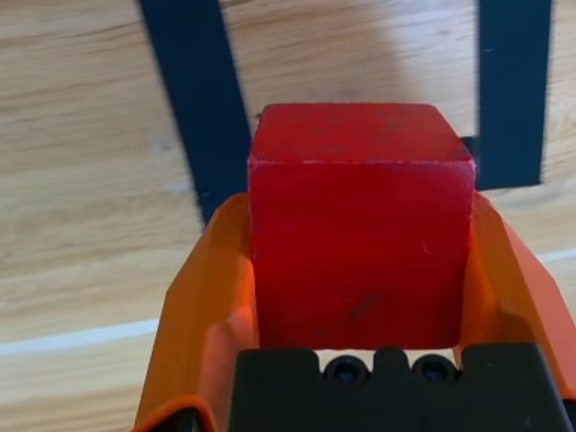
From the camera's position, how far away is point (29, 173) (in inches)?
6.51

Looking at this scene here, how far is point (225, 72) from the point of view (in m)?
0.151

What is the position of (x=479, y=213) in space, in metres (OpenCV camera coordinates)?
(0.041, -0.001, 0.124)

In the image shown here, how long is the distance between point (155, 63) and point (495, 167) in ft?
0.327

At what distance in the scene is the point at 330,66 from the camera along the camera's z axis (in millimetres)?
150

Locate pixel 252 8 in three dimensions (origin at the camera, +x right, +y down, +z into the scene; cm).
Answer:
(-0.9, -5.1, 14.1)

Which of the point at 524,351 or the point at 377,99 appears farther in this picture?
the point at 377,99

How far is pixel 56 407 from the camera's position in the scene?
0.723 feet

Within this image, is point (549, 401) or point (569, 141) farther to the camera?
point (569, 141)

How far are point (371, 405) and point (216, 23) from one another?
10.3cm

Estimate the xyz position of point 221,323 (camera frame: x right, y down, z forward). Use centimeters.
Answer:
(-1.1, 1.8, 10.1)

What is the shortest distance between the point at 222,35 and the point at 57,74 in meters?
0.043

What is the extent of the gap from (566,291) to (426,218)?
11.5 cm

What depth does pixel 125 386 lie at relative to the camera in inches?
8.50

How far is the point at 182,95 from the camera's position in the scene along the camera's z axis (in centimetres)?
15.4

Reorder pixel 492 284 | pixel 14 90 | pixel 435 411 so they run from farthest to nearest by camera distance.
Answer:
pixel 14 90, pixel 492 284, pixel 435 411

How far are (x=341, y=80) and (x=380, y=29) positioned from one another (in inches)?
0.65

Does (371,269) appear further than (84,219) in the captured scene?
No

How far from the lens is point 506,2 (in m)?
0.142

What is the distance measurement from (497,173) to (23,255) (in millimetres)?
143

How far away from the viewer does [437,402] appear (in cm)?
7.4

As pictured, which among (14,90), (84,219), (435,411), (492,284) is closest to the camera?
(435,411)

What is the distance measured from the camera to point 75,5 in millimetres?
140
